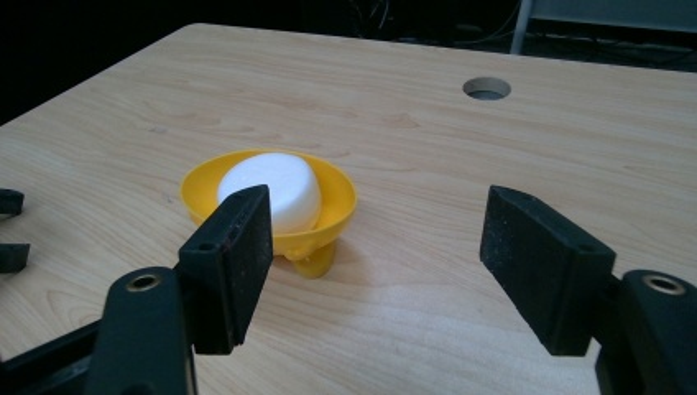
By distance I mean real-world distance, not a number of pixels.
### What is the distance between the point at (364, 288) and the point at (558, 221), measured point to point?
Around 172 mm

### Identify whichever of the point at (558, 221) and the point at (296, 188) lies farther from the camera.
The point at (296, 188)

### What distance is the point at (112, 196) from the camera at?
Around 335 mm

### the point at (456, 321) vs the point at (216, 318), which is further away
The point at (456, 321)

